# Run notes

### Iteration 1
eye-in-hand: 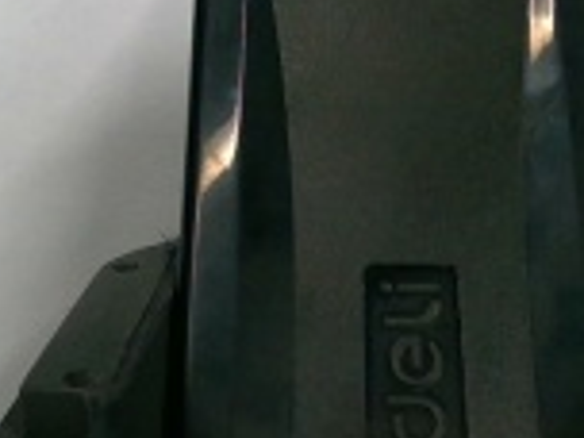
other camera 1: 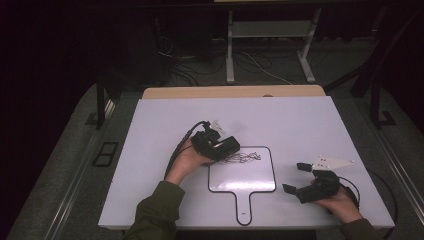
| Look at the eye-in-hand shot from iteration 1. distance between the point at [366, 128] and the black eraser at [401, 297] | 1.8 cm |
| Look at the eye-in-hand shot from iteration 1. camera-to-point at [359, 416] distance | 7.2 cm |

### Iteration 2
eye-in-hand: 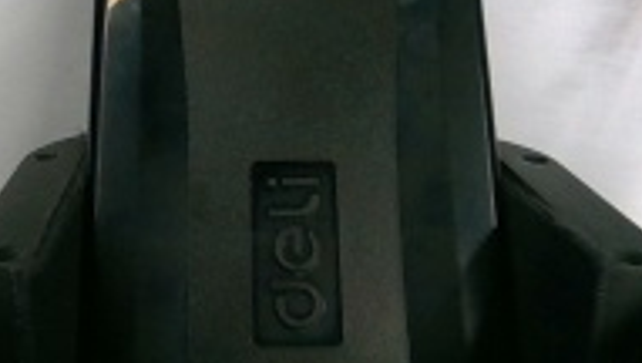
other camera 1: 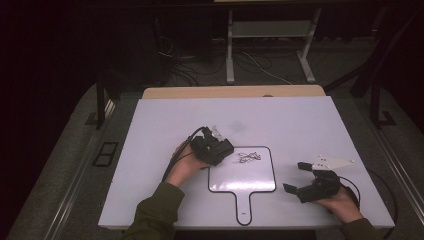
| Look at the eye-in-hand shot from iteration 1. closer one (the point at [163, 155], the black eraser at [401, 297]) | The black eraser at [401, 297] |
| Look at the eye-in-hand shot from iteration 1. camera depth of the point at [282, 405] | 7.3 cm |
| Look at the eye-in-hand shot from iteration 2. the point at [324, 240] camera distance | 7.7 cm |
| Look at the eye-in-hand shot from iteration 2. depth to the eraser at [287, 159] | 7.8 cm |
